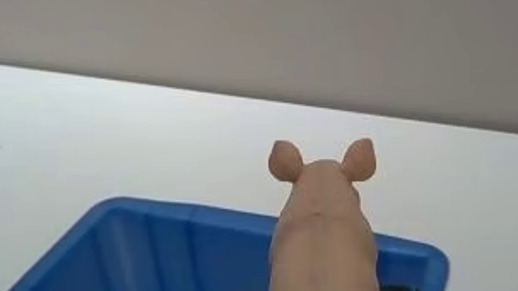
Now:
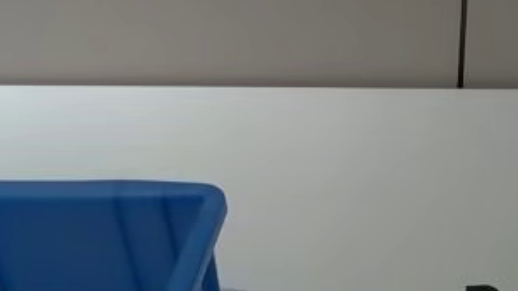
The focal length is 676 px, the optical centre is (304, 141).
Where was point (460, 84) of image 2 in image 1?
out of view
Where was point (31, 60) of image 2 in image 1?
[224, 73]
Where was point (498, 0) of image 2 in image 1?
out of view
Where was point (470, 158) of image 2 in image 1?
out of view
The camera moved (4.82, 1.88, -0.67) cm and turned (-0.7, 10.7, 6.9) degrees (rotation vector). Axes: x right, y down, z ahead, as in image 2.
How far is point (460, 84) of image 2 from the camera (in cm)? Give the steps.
Match in image 1: out of view, so can't triangulate
Estimated depth: about 53.7 cm
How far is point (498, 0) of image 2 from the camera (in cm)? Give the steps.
Match in image 1: out of view, so can't triangulate
Estimated depth: about 49.5 cm
